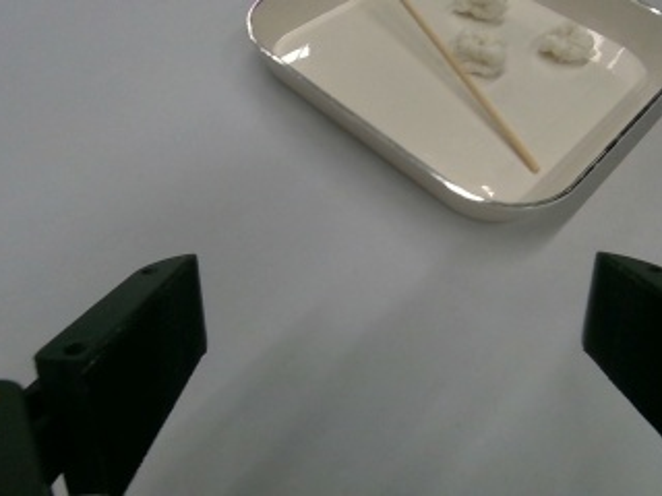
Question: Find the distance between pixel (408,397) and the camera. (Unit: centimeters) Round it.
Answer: 13 cm.

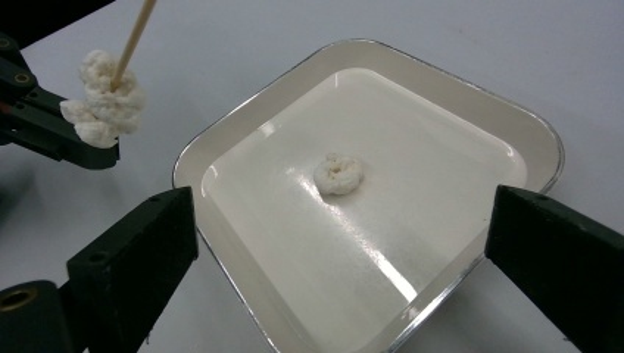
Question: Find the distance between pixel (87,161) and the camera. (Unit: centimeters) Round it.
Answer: 15 cm.

